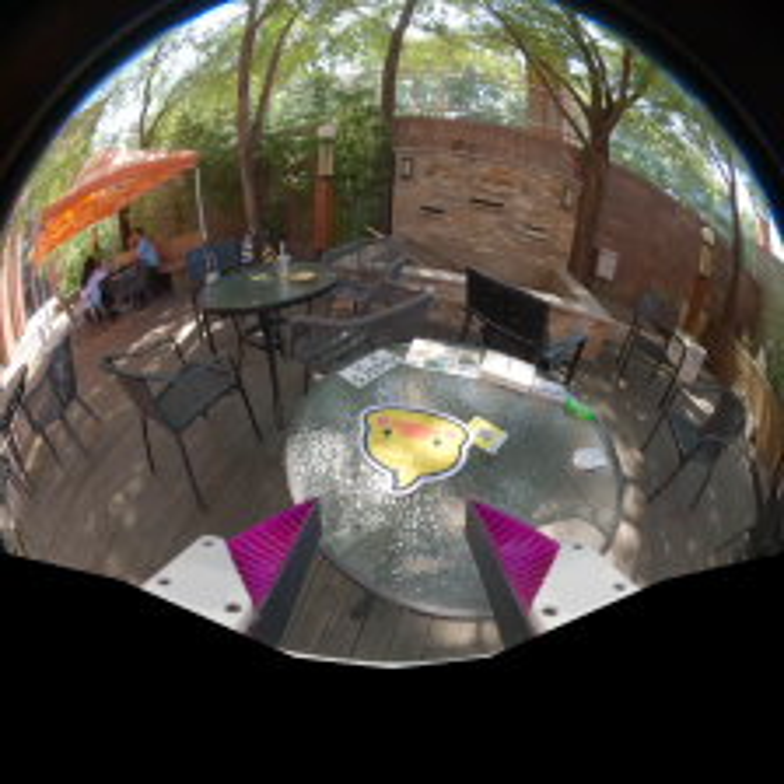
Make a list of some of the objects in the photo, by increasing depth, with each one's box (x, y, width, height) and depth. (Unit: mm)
1. round glass table: [287, 364, 336, 256]; 569 mm
2. yellow chick sticker: [360, 406, 112, 88]; 620 mm
3. yellow card: [469, 416, 39, 39]; 665 mm
4. green marker: [564, 396, 31, 24]; 736 mm
5. gray wicker chair: [290, 280, 144, 112]; 1067 mm
6. black metal chair: [98, 336, 164, 172]; 1150 mm
7. black metal chair: [458, 266, 130, 119]; 1261 mm
8. round glass table: [200, 262, 140, 165]; 1330 mm
9. black metal chair: [186, 238, 56, 116]; 1991 mm
10. white box: [595, 248, 25, 32]; 3358 mm

